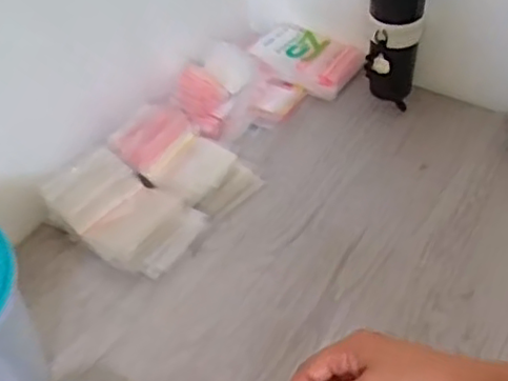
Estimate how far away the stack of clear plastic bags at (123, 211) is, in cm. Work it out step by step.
Opposite edges: (56, 172), (181, 256)
Actual size ≈ 18.8 cm
Apparent size = √((181 - 56)² + (256 - 172)²) = 151 px
Focal length ≈ 680 px
Distance from the camera = focal length × actual size / apparent size = 680 × 18.8 / 151 = 84.7 cm
